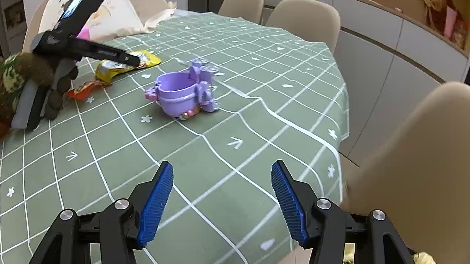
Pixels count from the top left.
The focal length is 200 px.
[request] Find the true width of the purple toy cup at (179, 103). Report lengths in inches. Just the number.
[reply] 1.6
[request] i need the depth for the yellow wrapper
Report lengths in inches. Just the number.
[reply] 11.0
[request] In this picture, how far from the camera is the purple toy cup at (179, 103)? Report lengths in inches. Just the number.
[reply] 8.0
